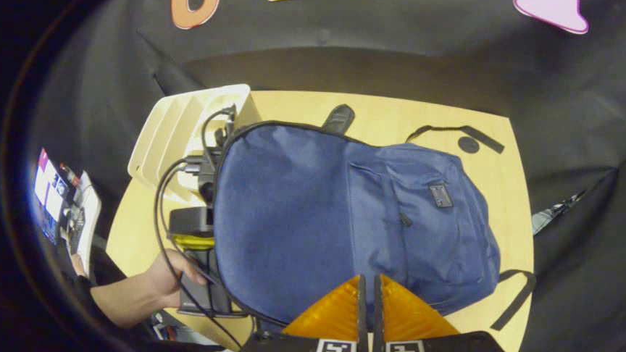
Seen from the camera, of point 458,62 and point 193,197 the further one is point 193,197.
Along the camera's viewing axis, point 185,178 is 39 cm out.
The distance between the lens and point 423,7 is 31 cm.
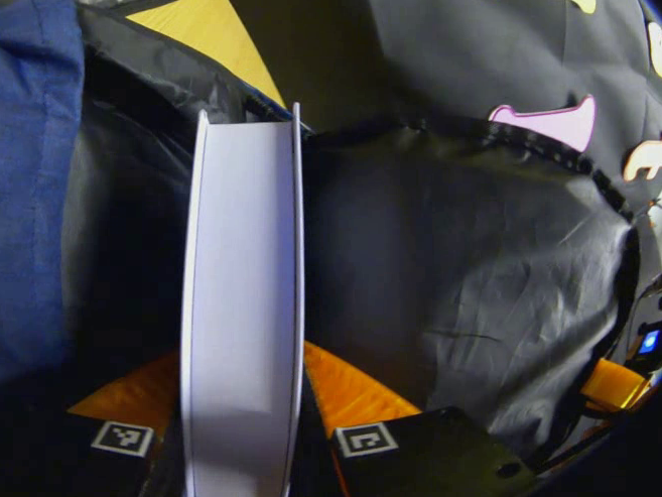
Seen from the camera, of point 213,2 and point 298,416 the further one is point 213,2.
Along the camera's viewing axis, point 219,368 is 10 cm out.
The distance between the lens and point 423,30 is 34 cm.
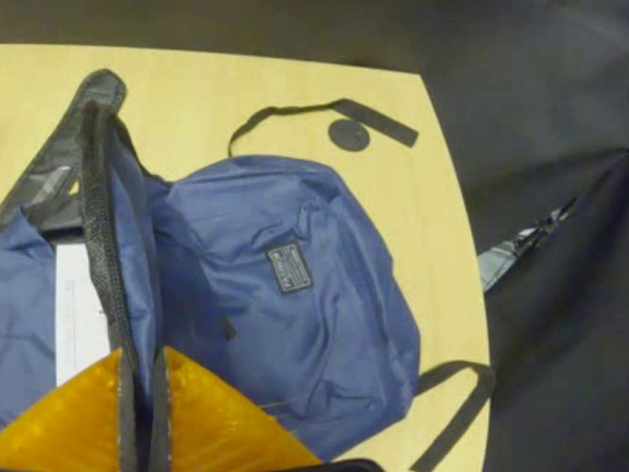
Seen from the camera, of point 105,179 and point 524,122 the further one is point 524,122.
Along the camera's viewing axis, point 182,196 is 39 cm out.
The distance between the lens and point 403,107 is 61 cm.
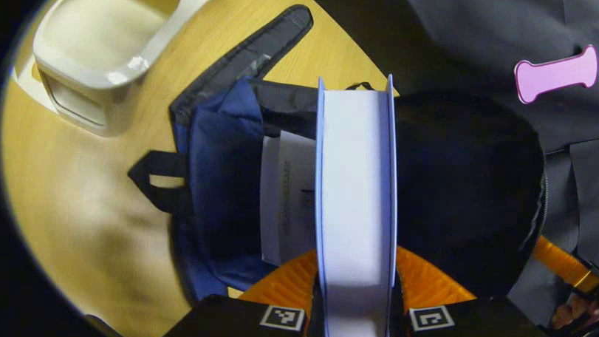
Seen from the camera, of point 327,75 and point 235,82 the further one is point 327,75.
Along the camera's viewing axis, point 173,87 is 22 cm out.
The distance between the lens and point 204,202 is 22 cm.
